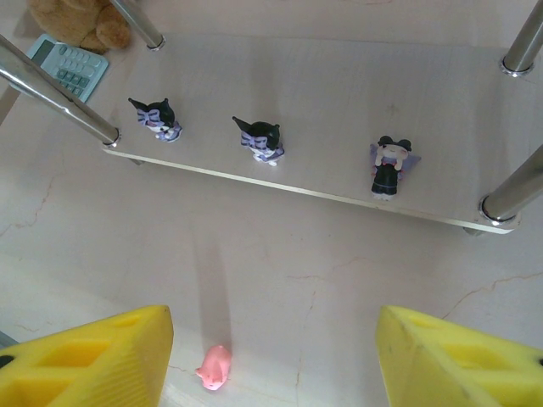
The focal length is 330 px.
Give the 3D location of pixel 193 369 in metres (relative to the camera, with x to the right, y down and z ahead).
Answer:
(-0.090, 0.195, 0.390)

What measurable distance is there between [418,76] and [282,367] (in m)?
0.354

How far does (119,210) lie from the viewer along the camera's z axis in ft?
1.612

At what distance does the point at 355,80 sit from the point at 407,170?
128 millimetres

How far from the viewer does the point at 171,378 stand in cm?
39.3

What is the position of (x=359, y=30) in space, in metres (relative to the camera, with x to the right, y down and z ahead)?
(0.131, -0.253, 0.483)

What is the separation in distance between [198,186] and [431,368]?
0.429 meters

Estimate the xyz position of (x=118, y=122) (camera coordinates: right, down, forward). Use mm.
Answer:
(-210, -112, 459)

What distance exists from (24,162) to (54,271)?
0.227m

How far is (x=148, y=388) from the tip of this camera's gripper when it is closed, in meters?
0.035

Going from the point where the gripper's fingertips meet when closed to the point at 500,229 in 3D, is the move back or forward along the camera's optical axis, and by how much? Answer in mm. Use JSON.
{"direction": "forward", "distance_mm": 204}

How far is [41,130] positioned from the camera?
59.3 cm

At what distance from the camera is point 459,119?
0.336m

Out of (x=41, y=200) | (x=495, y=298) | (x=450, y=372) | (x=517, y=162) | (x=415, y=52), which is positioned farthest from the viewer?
(x=41, y=200)

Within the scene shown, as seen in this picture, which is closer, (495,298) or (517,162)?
(517,162)

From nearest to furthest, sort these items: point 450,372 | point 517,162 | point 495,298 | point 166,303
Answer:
point 450,372, point 517,162, point 495,298, point 166,303

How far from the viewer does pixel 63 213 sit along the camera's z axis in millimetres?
518

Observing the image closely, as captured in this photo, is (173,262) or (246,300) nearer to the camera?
(246,300)

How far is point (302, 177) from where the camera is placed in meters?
0.361

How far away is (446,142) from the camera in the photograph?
1.090 feet

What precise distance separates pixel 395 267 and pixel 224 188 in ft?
0.782

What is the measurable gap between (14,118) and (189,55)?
40.5 cm

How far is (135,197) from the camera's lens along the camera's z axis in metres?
0.491

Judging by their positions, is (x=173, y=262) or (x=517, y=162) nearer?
(x=517, y=162)

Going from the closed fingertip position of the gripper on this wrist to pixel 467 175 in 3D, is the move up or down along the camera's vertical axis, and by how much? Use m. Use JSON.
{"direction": "up", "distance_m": 0.061}

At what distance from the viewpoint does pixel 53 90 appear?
0.358 meters

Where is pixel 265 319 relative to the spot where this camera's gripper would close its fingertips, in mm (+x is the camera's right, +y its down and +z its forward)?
(-7, 101, 293)
